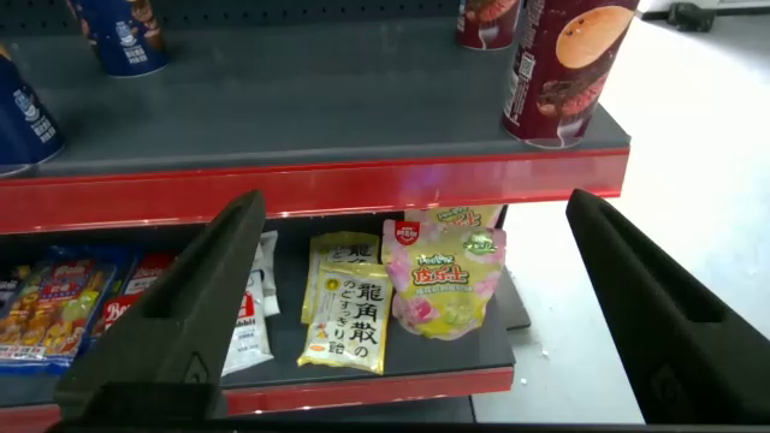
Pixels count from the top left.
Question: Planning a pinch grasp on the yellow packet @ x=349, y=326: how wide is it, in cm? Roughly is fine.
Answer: Around 12 centimeters, I'd say.

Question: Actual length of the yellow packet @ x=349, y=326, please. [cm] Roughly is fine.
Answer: Maybe 18 centimeters.

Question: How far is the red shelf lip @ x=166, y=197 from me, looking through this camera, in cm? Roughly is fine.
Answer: I'd estimate 30 centimeters.

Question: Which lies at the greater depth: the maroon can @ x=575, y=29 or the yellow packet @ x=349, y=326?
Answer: I'd go with the yellow packet.

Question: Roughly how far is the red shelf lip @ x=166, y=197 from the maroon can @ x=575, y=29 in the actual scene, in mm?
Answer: approx 309 millimeters

